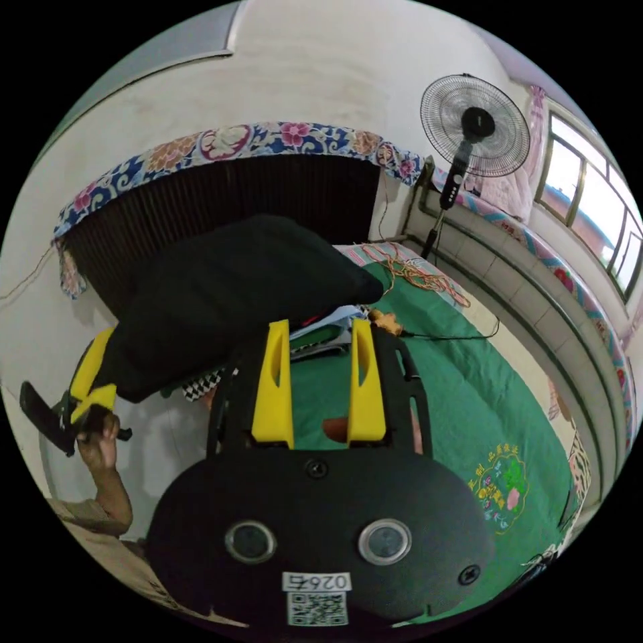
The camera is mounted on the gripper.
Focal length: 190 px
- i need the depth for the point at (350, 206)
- approx. 105.2 centimetres
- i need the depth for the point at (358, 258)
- approx. 103.0 centimetres
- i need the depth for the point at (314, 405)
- approx. 52.0 centimetres
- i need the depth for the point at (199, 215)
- approx. 64.0 centimetres
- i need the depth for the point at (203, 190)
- approx. 57.9 centimetres
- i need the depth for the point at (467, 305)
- approx. 83.9 centimetres
